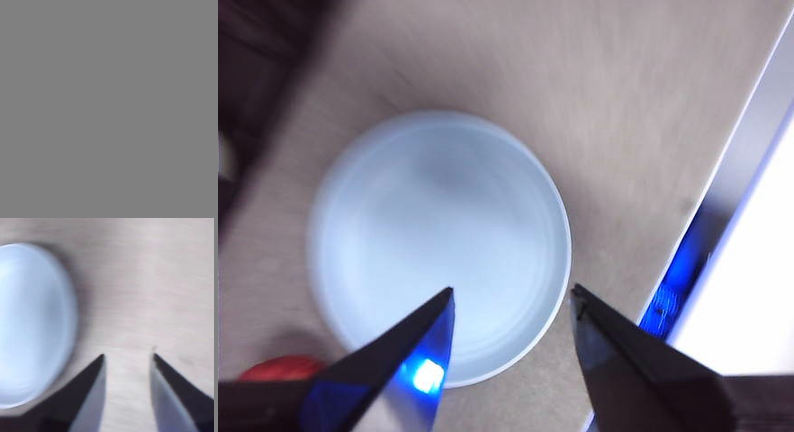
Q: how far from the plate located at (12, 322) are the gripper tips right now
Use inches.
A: 11.5 in.
